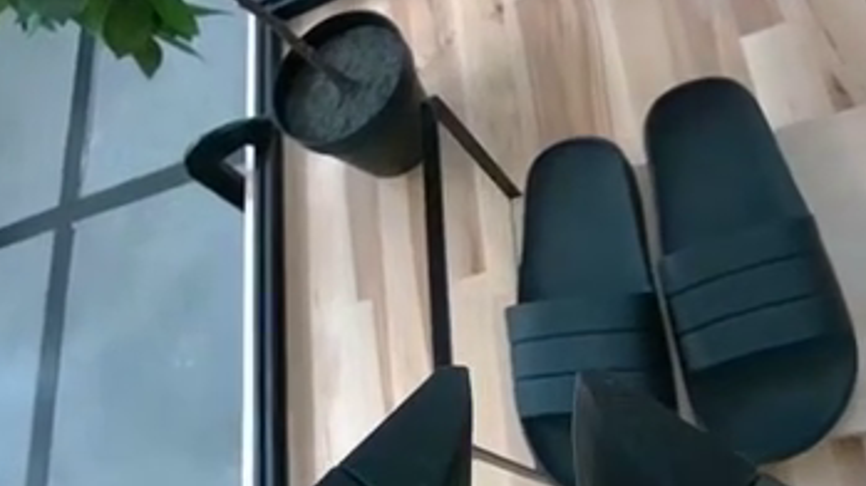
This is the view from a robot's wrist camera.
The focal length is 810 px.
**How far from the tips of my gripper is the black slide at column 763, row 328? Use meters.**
Around 0.360m, I'd say.

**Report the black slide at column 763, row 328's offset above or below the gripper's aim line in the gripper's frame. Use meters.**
Move 0.123m down.

